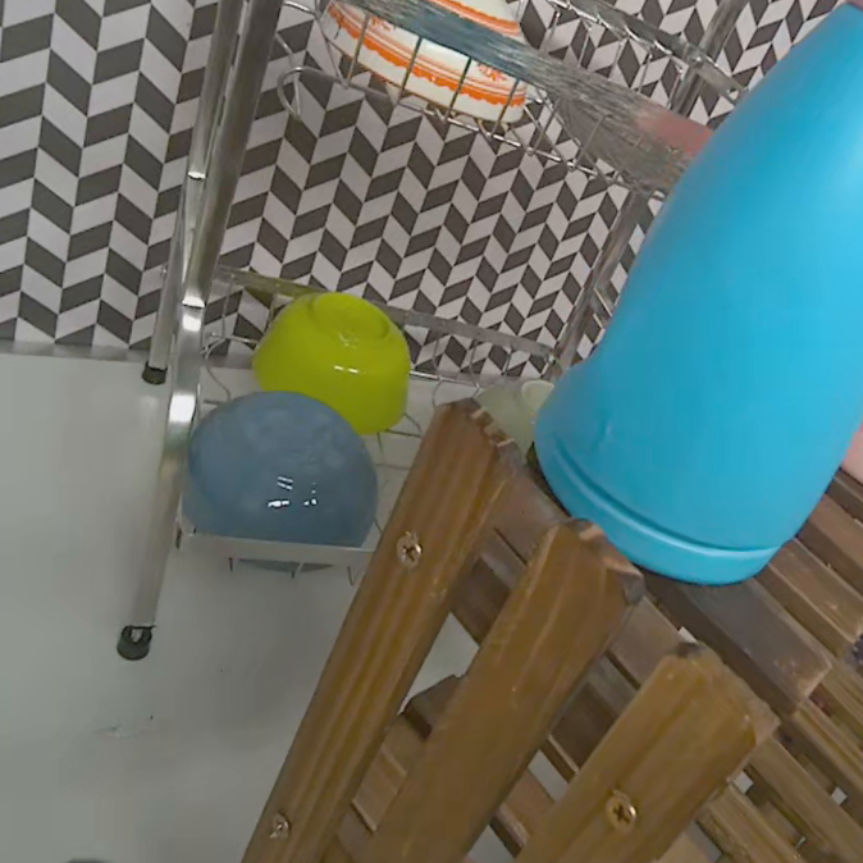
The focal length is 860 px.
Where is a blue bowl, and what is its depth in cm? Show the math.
Pixel: (281, 480)
Endpoints: (277, 540), (289, 394)
Size in pixels = sqrt((289 - 277)**2 + (540 - 394)**2) = 146 px
Actual size ~ 8.0 cm
Distance = focal length * actual size / size in pixels = 860 * 8.0 / 146 = 47.1 cm
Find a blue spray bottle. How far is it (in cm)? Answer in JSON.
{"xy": [698, 427], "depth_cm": 21.0}
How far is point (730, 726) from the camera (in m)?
0.174
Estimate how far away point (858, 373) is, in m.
0.206
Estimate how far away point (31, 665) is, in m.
0.431
